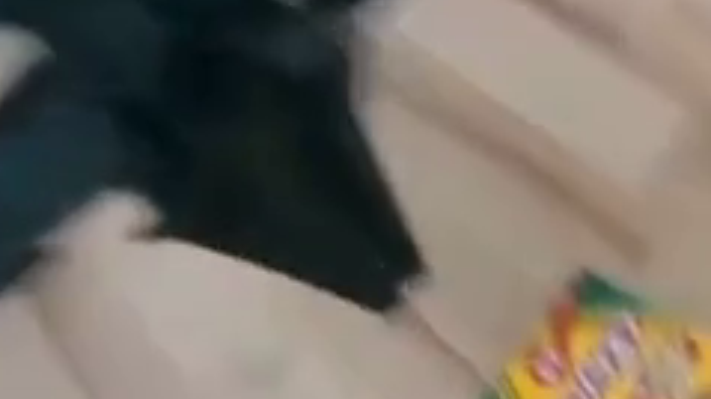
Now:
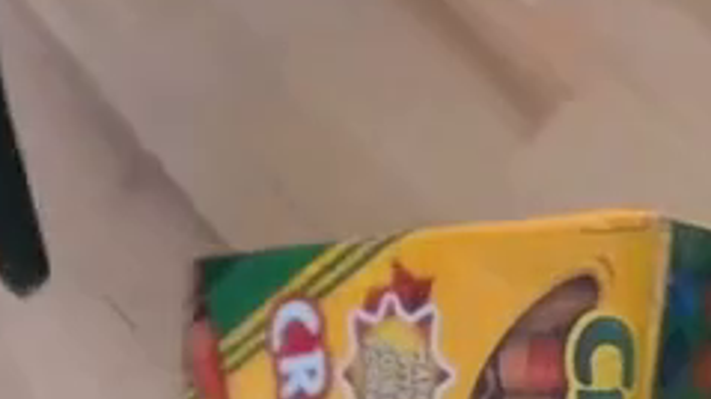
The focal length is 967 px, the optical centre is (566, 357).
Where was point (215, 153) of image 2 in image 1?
[440, 292]
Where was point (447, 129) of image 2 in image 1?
[585, 267]
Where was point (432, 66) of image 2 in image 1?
[573, 231]
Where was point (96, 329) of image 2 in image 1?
out of view
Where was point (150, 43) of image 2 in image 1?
hidden
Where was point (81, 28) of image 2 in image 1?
hidden
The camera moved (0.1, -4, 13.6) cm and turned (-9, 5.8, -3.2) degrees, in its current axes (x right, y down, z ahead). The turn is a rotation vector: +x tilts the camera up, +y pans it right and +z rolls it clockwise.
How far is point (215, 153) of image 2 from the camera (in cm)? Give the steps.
Same point in image 1: (440, 292)
Lens distortion: small
With the camera's turn undone = (440, 292) rotated by (9, -5.8, 3.2) degrees = (343, 124)
Parallax in x = 343 - 215 = 128 px
Pixels from centre = 343 - 566 = -223 px
Depth = (focal length · move right - pixels from centre · move ahead) / parallax = (967 · 0.1 - (-223) · 13.6) / 128 = (96.7 - (-3032.8)) / 128 = 3129.5 / 128 = 24.4 cm
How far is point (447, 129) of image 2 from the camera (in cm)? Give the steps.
Same point in image 1: (585, 267)
Lens distortion: small
With the camera's turn undone = (585, 267) rotated by (9, -5.8, 3.2) degrees = (495, 108)
Parallax in x = 495 - 447 = 48 px
Pixels from centre = 495 - 566 = -71 px
Depth = (focal length · move right - pixels from centre · move ahead) / parallax = (967 · 0.1 - (-71) · 13.6) / 48 = (96.7 - (-965.6)) / 48 = 1062.3 / 48 = 22.1 cm
